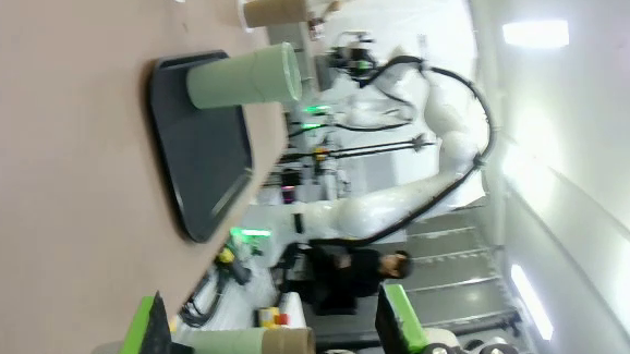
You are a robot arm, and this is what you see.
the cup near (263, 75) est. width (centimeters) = 7
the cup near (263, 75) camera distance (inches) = 21
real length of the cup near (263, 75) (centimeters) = 17
